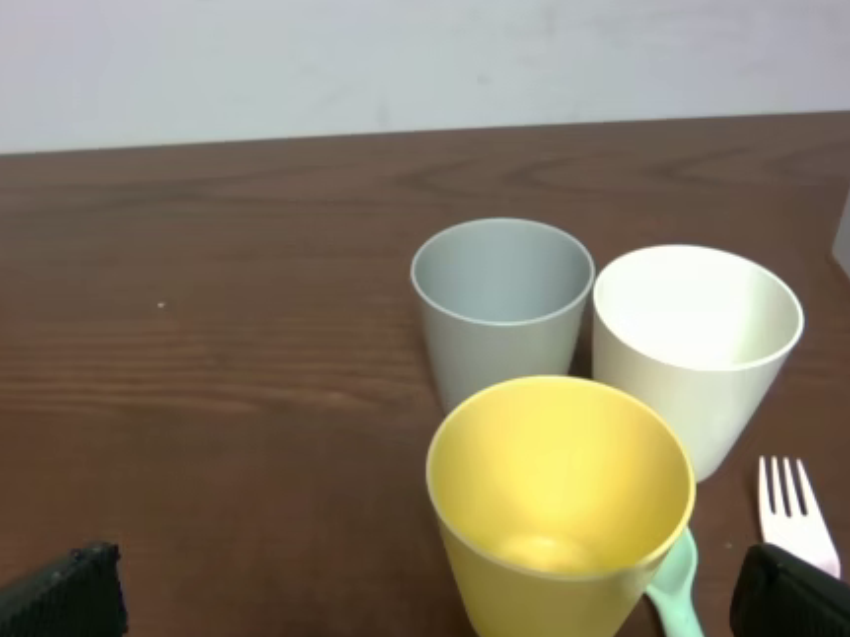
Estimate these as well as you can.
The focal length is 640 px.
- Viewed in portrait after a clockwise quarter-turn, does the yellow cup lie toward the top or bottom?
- bottom
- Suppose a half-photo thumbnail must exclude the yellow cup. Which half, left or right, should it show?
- left
